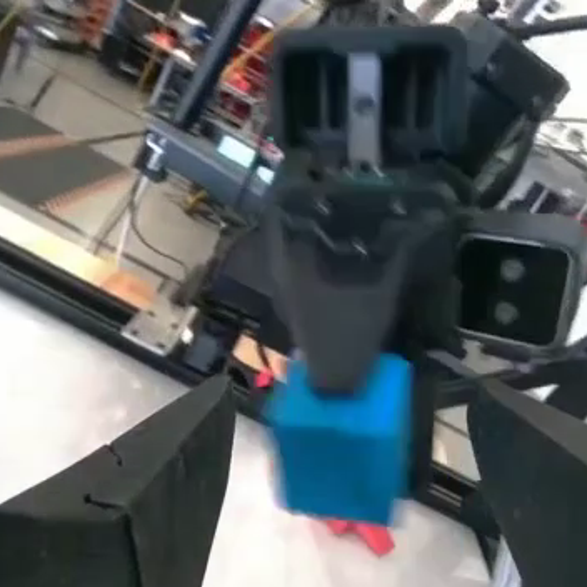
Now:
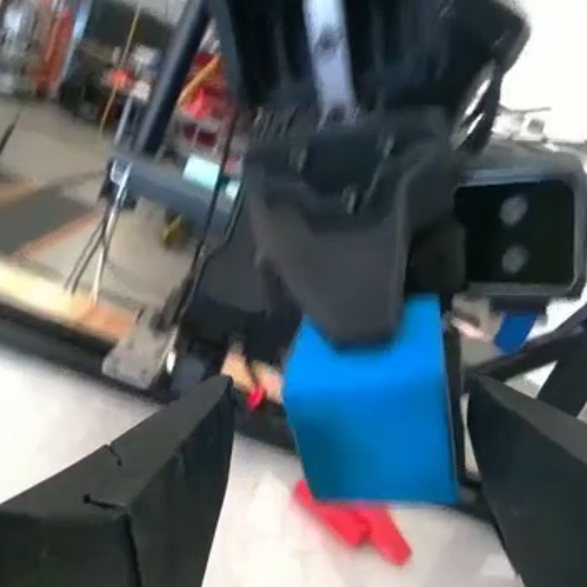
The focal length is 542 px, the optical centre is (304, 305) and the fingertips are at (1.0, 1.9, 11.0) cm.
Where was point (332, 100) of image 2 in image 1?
[360, 155]
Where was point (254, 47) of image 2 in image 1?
[298, 88]
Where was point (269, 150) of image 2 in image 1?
[296, 190]
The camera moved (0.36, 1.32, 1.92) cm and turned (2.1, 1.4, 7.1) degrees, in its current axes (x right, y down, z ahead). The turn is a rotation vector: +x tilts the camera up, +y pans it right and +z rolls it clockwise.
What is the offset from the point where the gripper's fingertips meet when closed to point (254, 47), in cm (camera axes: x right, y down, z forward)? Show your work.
Match in image 1: (298, 88)
Lens distortion: small
Corrected for the turn = (298, 88) rotated by (-2.1, -1.4, -7.1) degrees = (260, 114)
Shift in y = 114 - 47 = 67 px
Pixels from centre = 114 - 305 = -191 px
Depth = (focal length × move down - pixels from centre × move ahead) / shift = (542 × 1.32 - (-191) × 1.92) / 67 = (715.44 - (-366.72)) / 67 = 1082.16 / 67 = 16.2 cm
Right of the camera = (x - centre x) × depth / focal length = (254 - 304) × 16.2 / 542 = -1.5 cm
Down from the camera = (y - centre y) × depth / focal length = (47 - 305) × 16.2 / 542 = -7.7 cm
Offset = (right, down, depth) - fingertips = (-1.5, -7.7, 16.2) - (1.0, 1.9, 11.0) = (-2.5, -9.6, 5.2) cm
If I closed now, would that point be between the fingertips? no
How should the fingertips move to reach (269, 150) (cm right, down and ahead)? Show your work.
Match in image 1: (296, 190)
Lens distortion: small
Corrected for the turn = (296, 190) rotated by (-2.1, -1.4, -7.1) degrees = (270, 213)
Shift in y = 213 - 150 = 63 px
Pixels from centre = 213 - 305 = -92 px
Depth = (focal length × move down - pixels from centre × move ahead) / shift = (542 × 1.32 - (-92) × 1.92) / 63 = (715.44 - (-176.64)) / 63 = 892.08 / 63 = 14.2 cm
Right of the camera = (x - centre x) × depth / focal length = (269 - 304) × 14.2 / 542 = -0.9 cm
Down from the camera = (y - centre y) × depth / focal length = (150 - 305) × 14.2 / 542 = -4.1 cm
Offset = (right, down, depth) - fingertips = (-0.9, -4.1, 14.2) - (1.0, 1.9, 11.0) = (-1.9, -6.0, 3.2) cm
If I closed now, would that point be between the fingertips? no
